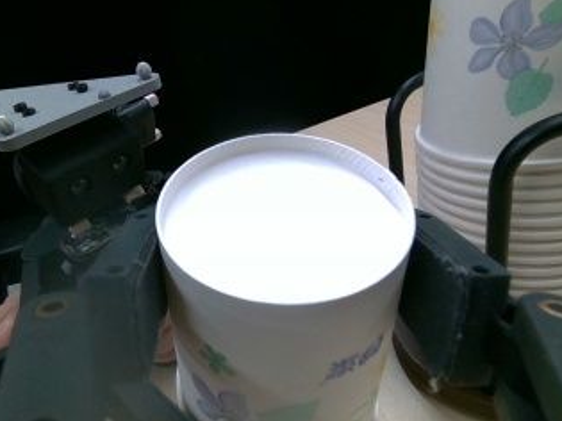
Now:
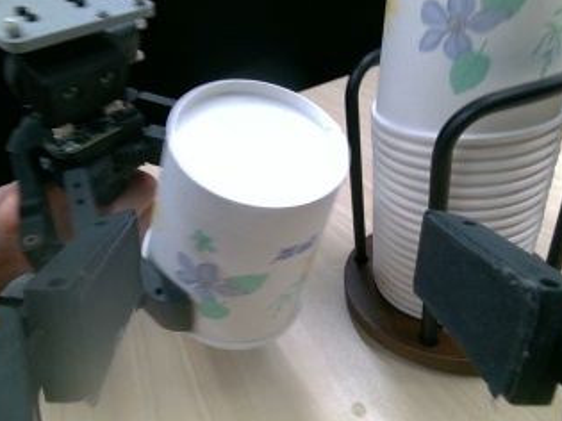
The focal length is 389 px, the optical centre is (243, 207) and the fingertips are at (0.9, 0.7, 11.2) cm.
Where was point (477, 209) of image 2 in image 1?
[545, 241]
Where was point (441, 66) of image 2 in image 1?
[495, 87]
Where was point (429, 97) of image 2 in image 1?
[482, 120]
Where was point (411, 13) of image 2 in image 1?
[458, 33]
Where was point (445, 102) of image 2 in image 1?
[502, 125]
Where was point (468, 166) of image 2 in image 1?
[532, 195]
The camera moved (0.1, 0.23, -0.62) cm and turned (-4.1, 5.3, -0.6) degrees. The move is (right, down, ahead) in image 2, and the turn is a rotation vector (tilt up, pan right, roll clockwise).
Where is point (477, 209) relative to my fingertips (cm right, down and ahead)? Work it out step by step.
Match in image 1: (545, 241)
Lens distortion: small
Without the rotation = (545, 241) rotated by (4.1, -5.3, 0.6) degrees = (490, 215)
Disparity in x = 490 − 477 = 13 px
Pixels from centre = 490 − 243 = 247 px
Depth = (focal length × move right − pixels from centre × move ahead) / disparity = (389 × 0.1 − 247 × (-0.62)) / 13 = (38.9 − (-153.14)) / 13 = 192.04 / 13 = 14.8 cm
Right of the camera = (x − centre x) × depth / focal length = (477 − 243) × 14.8 / 389 = 8.9 cm
Down from the camera = (y − centre y) × depth / focal length = (209 − 207) × 14.8 / 389 = 0.1 cm
From the fingertips = (right, down, depth) − fingertips = (8.9, 0.1, 14.8) − (0.9, 0.7, 11.2) = (8.0, -0.6, 3.6) cm
Between the fingers? no
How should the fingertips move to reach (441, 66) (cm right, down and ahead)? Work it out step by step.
Match in image 1: (495, 87)
Lens distortion: small
Without the rotation = (495, 87) rotated by (4.1, -5.3, 0.6) degrees = (453, 66)
Disparity in x = 453 − 441 = 12 px
Pixels from centre = 453 − 243 = 210 px
Depth = (focal length × move right − pixels from centre × move ahead) / disparity = (389 × 0.1 − 210 × (-0.62)) / 12 = (38.9 − (-130.2)) / 12 = 169.1 / 12 = 14.1 cm
Right of the camera = (x − centre x) × depth / focal length = (441 − 243) × 14.1 / 389 = 7.2 cm
Down from the camera = (y − centre y) × depth / focal length = (66 − 207) × 14.1 / 389 = -5.1 cm
From the fingertips = (right, down, depth) − fingertips = (7.2, -5.1, 14.1) − (0.9, 0.7, 11.2) = (6.3, -5.8, 2.9) cm
Between the fingers? no
